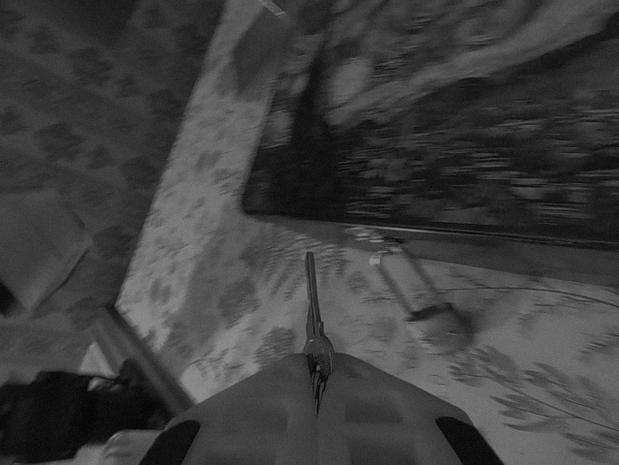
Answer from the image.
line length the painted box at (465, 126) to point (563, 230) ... 62mm.
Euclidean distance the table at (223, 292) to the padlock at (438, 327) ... 273mm.
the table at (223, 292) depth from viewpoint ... 424mm.
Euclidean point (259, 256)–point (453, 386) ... 230mm.
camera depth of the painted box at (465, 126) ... 162mm.
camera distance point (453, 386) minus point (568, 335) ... 32mm.
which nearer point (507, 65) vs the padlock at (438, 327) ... Point (507, 65).
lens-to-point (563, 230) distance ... 123mm.
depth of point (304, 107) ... 256mm.
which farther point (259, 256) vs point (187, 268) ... Point (187, 268).
